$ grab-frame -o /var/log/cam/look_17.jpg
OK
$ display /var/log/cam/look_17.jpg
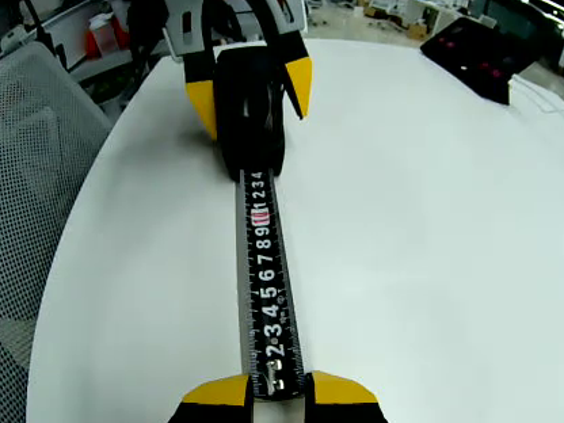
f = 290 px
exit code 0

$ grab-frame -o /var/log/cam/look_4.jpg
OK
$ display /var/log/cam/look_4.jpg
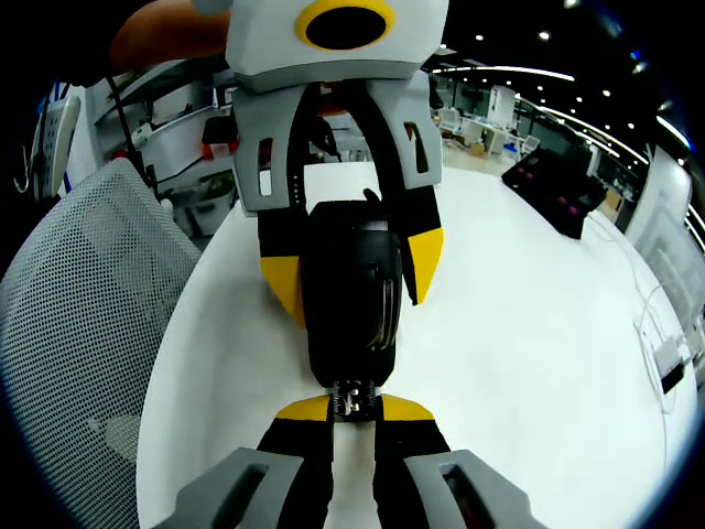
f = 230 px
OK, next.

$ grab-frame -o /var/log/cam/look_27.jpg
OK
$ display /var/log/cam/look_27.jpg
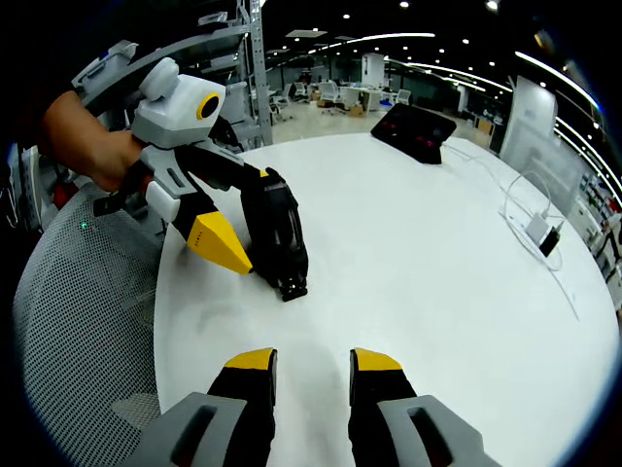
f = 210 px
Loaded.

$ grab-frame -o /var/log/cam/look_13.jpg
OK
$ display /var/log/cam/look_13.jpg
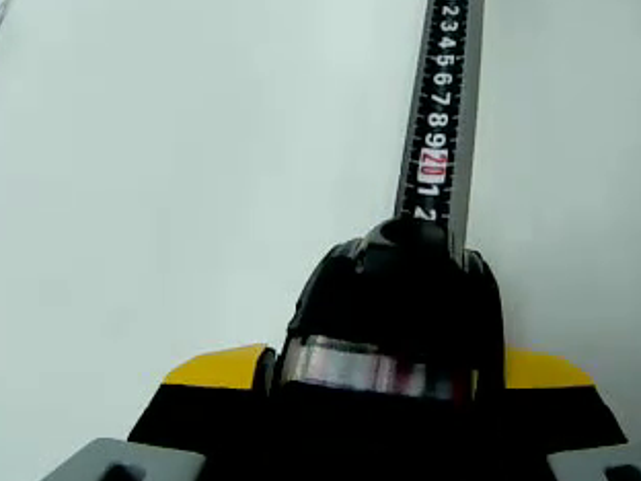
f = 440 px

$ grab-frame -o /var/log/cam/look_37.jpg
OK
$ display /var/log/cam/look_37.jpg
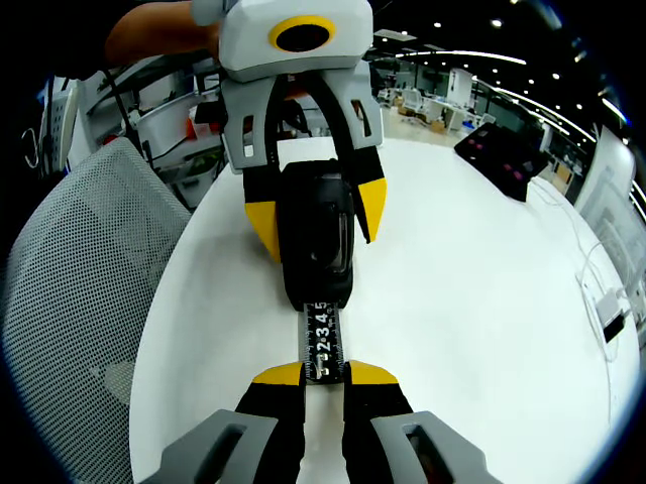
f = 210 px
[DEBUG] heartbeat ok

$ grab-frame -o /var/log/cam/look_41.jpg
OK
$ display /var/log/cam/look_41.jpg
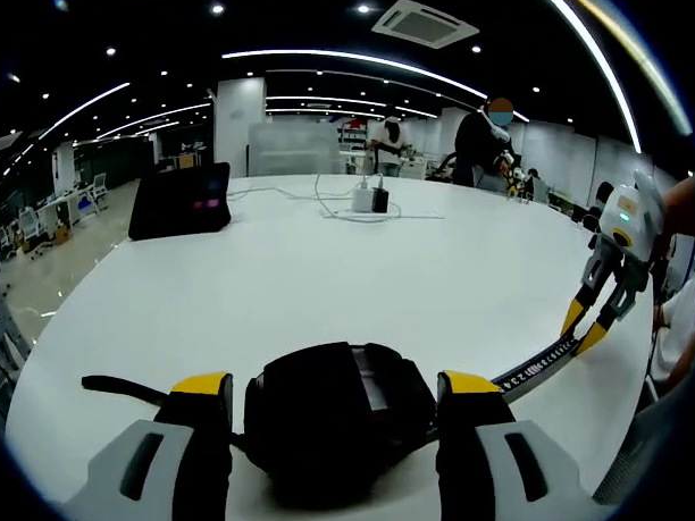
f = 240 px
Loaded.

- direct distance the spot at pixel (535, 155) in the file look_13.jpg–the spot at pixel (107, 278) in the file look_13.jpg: 19.8 cm
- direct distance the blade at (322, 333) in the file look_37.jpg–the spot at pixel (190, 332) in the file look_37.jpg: 10.5 cm
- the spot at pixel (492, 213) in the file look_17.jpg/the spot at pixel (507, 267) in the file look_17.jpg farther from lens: The spot at pixel (492, 213) in the file look_17.jpg
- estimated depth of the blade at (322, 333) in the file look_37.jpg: 12.9 cm
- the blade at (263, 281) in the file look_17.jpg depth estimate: 14.6 cm
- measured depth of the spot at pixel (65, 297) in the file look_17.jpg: 14.3 cm
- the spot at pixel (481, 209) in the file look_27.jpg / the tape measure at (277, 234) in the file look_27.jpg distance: 34.5 cm
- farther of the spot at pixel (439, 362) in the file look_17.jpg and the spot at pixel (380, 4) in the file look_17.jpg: The spot at pixel (380, 4) in the file look_17.jpg
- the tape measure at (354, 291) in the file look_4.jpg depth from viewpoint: 9.5 cm
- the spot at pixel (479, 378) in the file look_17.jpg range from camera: 10.9 cm
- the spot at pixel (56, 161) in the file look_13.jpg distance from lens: 21.8 cm
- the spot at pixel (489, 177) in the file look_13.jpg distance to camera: 16.4 cm
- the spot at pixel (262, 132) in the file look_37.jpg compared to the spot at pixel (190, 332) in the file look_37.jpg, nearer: The spot at pixel (262, 132) in the file look_37.jpg
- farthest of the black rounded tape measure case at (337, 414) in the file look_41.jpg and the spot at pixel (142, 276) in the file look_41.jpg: The spot at pixel (142, 276) in the file look_41.jpg
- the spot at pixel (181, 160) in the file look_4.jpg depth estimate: 82.3 cm
